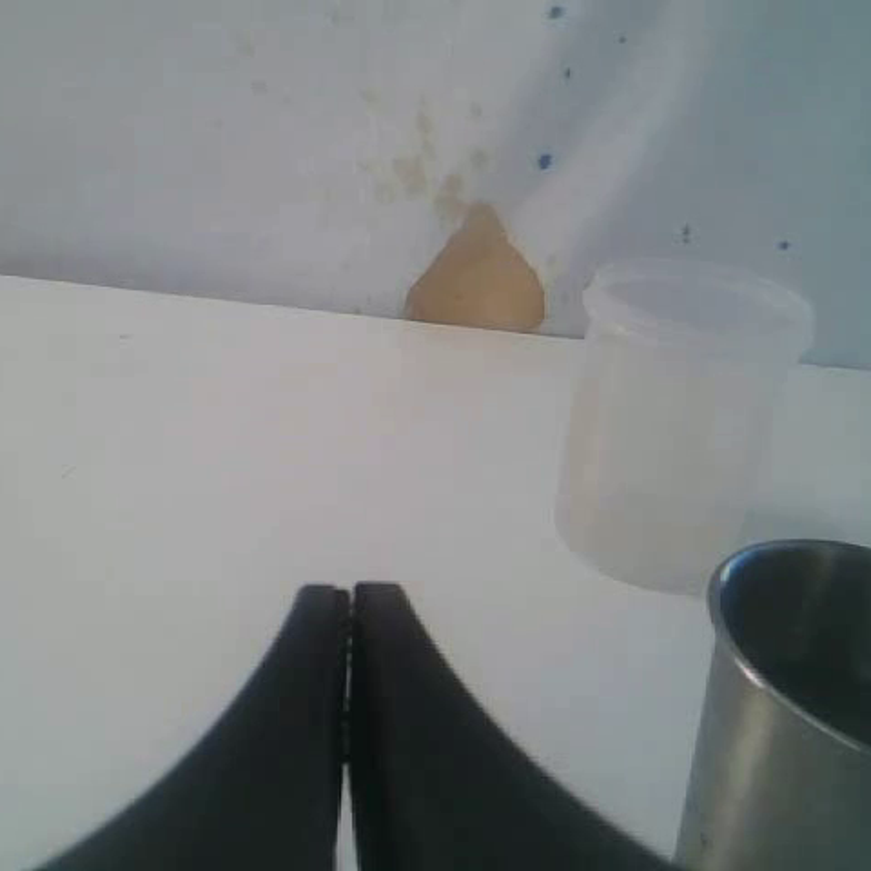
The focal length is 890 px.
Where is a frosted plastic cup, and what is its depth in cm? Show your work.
Position in the image: (694, 345)
Endpoints: (578, 387), (762, 455)
Span in pixels = sqrt((762 - 578)**2 + (455 - 387)**2) = 196 px
Real span ~ 9.0 cm
Distance = focal length * real span / span in pixels = 890 * 9.0 / 196 = 40.9 cm
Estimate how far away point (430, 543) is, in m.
0.47
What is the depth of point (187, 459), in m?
0.53
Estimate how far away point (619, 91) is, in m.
0.63
